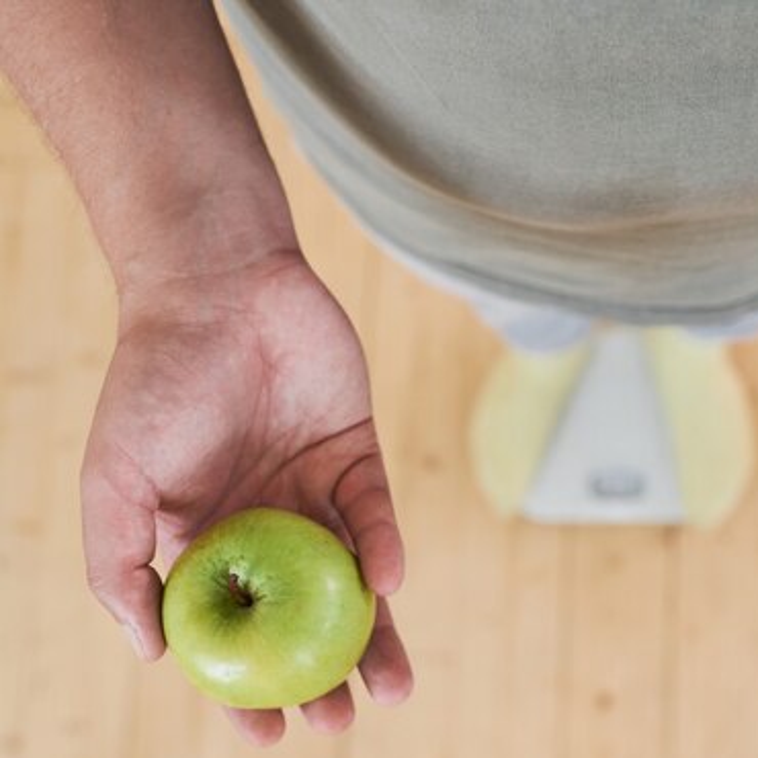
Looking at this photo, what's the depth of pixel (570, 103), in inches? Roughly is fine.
Somewhere near 25 inches.
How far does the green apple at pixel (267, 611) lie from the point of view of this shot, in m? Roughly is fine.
Somewhere near 0.73 metres.
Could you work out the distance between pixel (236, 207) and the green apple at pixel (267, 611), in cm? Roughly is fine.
They're about 14 centimetres apart.
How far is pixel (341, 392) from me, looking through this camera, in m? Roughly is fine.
Depth: 0.76 metres.
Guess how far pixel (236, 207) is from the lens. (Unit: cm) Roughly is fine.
Approximately 74 centimetres.
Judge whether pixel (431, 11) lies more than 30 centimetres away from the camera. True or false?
true
